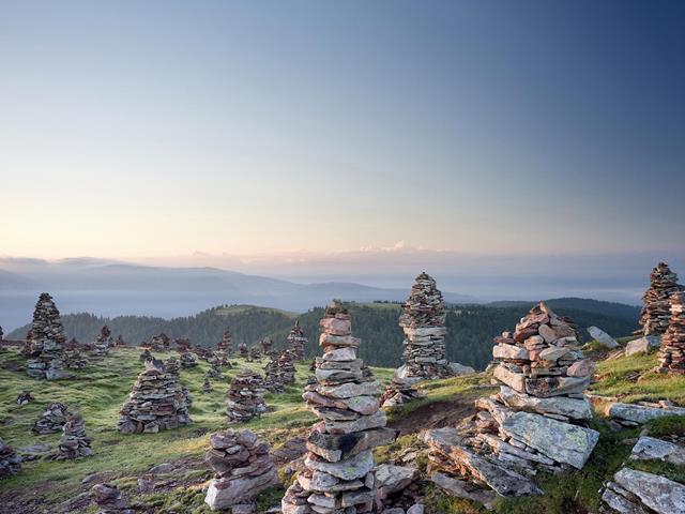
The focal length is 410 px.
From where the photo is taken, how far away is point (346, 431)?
1468cm

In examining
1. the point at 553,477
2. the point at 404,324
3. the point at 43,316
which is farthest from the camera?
the point at 43,316

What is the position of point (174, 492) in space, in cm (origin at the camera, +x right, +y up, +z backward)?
(-786, -1102, -1919)

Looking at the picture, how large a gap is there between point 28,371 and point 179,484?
2002 inches

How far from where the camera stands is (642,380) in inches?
912

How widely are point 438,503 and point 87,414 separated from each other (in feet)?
143

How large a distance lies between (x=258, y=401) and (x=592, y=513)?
31.6 metres

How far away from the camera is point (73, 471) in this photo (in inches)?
1027

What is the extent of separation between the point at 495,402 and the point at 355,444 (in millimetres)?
5755

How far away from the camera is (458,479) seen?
14.4 meters

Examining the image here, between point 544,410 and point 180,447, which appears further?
point 180,447

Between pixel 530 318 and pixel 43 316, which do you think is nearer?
pixel 530 318

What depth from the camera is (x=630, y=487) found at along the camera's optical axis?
1152 cm

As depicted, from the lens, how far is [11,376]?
54500mm

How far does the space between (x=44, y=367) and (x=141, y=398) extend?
101 feet

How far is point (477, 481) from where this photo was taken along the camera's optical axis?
45.6 feet

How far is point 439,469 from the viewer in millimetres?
15312

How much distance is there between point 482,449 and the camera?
49.2 ft

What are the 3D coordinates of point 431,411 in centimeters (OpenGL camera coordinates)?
(502, -868, -2295)

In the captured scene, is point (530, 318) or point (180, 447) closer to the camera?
point (530, 318)

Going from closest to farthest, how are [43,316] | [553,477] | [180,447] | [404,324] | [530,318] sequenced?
[553,477] < [530,318] < [180,447] < [404,324] < [43,316]

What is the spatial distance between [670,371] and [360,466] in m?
20.8

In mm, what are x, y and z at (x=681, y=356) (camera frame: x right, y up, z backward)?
(19897, -5815, -24016)
